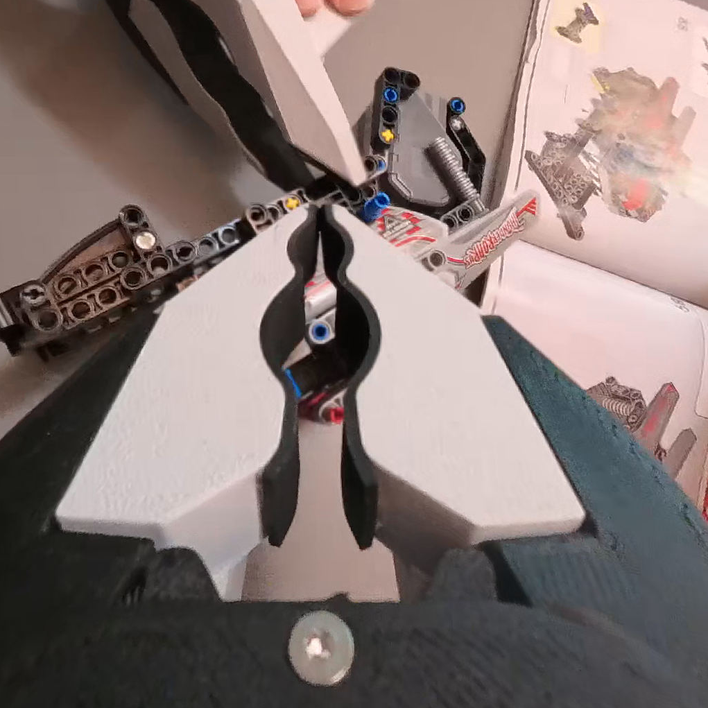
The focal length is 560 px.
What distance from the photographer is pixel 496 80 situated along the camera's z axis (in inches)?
10.96

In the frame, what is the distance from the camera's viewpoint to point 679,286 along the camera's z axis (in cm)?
26.9

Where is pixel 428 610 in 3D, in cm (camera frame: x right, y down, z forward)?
(0.7, 2.3, 5.8)

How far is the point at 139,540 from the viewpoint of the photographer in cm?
6.5

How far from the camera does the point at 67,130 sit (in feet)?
0.728

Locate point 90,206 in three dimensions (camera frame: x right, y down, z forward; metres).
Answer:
(-0.110, -0.063, 0.219)

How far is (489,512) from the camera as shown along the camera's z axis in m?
0.070

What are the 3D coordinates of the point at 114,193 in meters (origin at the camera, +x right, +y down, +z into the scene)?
(-0.102, -0.070, 0.222)

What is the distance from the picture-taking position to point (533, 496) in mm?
72

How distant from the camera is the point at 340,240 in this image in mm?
116

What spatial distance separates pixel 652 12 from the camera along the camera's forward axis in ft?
1.014

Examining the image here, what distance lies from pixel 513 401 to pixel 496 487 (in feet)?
0.049

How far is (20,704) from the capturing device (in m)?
0.050
